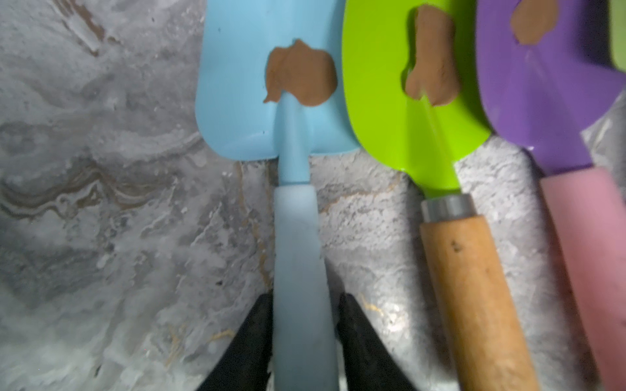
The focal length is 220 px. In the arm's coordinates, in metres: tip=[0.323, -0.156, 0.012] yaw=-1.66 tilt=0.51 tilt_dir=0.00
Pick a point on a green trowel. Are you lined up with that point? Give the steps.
Green trowel: at (406, 111)
Going straight down, the gripper lands at: (308, 308)
Error right in the image ≈ 0.040 m
Error up in the image ≈ 0.078 m
Image right, in the arm's axes = (cos(yaw), sin(yaw)) = (cos(-1.66), sin(-1.66)) = (-0.089, -0.996)
Image up, in the arm's axes = (-sin(yaw), cos(yaw)) = (0.996, -0.089)
Move = error right · image right + error up · image up = 0.040 · (-0.089, -0.996) + 0.078 · (0.996, -0.089) = (0.074, -0.047) m
New position = tip + move = (0.323, -0.156) + (0.074, -0.047) = (0.397, -0.203) m
Length of the move = √(0.074² + (-0.047)²) = 0.088 m
Lined up (within 0.02 m)? 0.088 ≥ 0.02, so no
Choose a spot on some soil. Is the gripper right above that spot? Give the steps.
Soil: at (301, 76)
Going straight down, the gripper lands at: (308, 308)
Error right in the image ≈ -0.002 m
Error up in the image ≈ 0.093 m
Image right, in the arm's axes = (cos(yaw), sin(yaw)) = (cos(-1.66), sin(-1.66)) = (-0.089, -0.996)
Image up, in the arm's axes = (-sin(yaw), cos(yaw)) = (0.996, -0.089)
Move = error right · image right + error up · image up = -0.002 · (-0.089, -0.996) + 0.093 · (0.996, -0.089) = (0.093, -0.006) m
New position = tip + move = (0.323, -0.156) + (0.093, -0.006) = (0.416, -0.162) m
Length of the move = √(0.093² + (-0.006)²) = 0.093 m
Lined up (within 0.02 m)? 0.093 ≥ 0.02, so no
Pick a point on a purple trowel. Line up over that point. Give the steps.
Purple trowel: at (542, 101)
Going straight down, the gripper lands at: (308, 308)
Error right in the image ≈ 0.094 m
Error up in the image ≈ 0.081 m
Image right, in the arm's axes = (cos(yaw), sin(yaw)) = (cos(-1.66), sin(-1.66)) = (-0.089, -0.996)
Image up, in the arm's axes = (-sin(yaw), cos(yaw)) = (0.996, -0.089)
Move = error right · image right + error up · image up = 0.094 · (-0.089, -0.996) + 0.081 · (0.996, -0.089) = (0.072, -0.101) m
New position = tip + move = (0.323, -0.156) + (0.072, -0.101) = (0.395, -0.257) m
Length of the move = √(0.072² + (-0.101)²) = 0.124 m
Lined up to begin with (within 0.02 m)? 0.124 ≥ 0.02, so no
